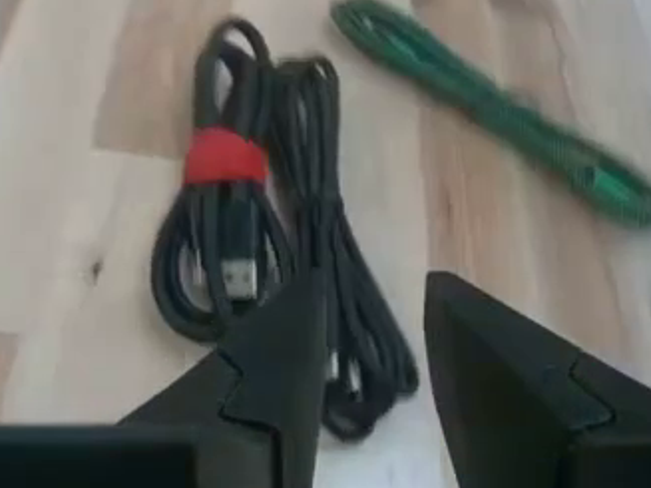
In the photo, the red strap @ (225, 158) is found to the left of the gripper.
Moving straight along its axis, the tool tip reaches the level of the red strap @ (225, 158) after 11.8 centimetres.
